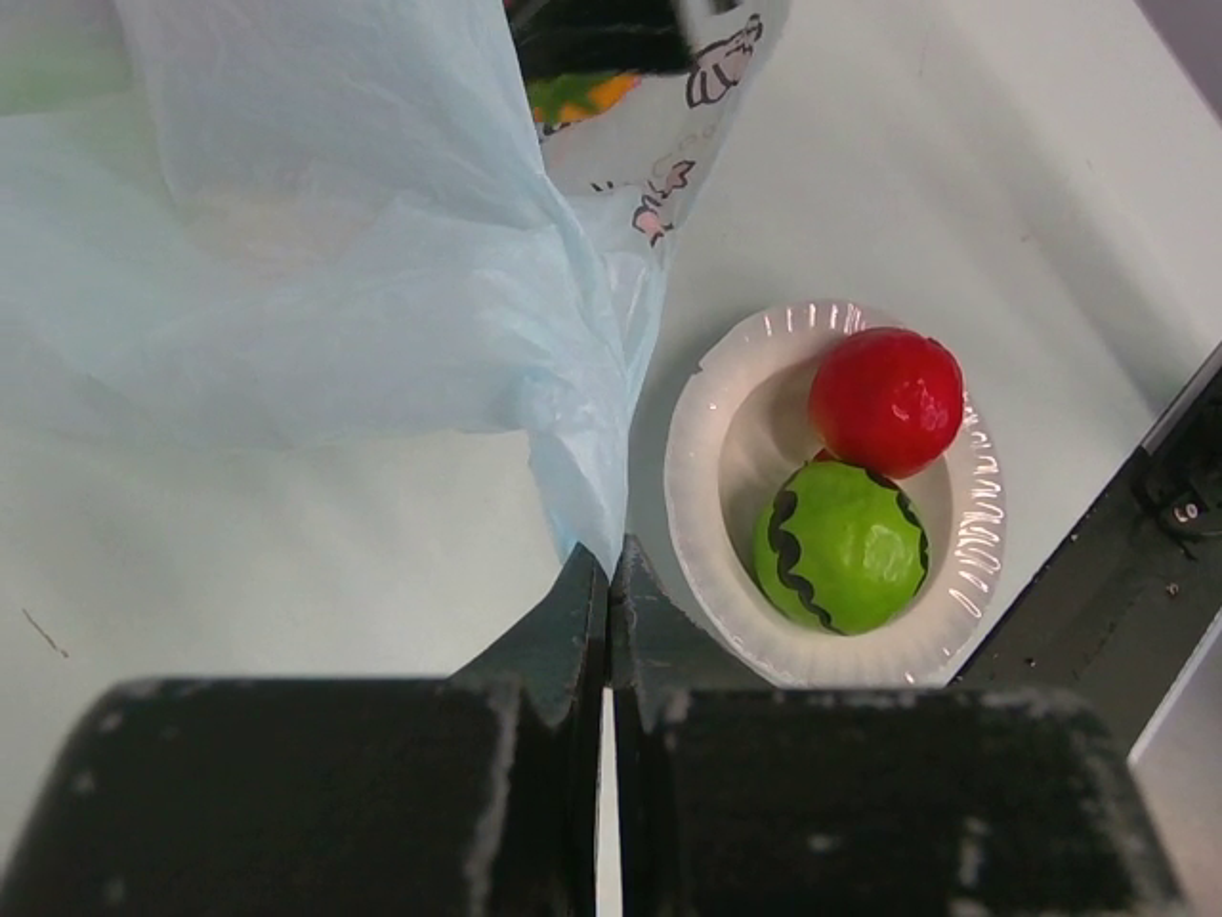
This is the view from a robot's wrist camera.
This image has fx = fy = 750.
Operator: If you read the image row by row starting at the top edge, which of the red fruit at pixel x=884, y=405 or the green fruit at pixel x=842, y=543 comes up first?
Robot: the red fruit
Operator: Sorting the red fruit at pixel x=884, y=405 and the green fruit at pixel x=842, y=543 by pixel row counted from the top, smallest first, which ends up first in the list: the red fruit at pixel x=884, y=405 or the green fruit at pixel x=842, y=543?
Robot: the red fruit
